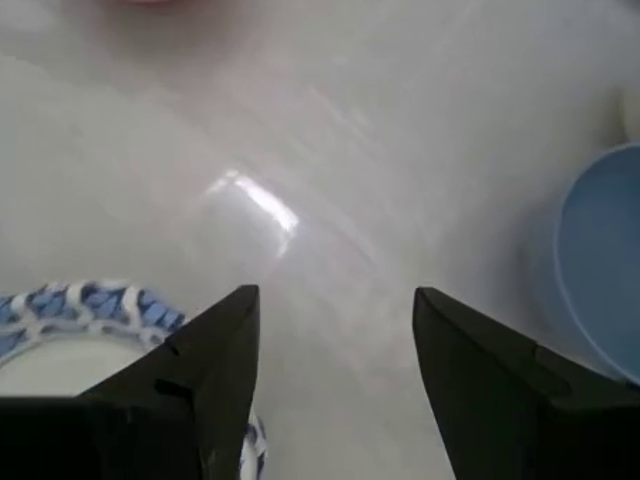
The distance from the fingertips to the blue bowl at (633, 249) is 34.1 cm.
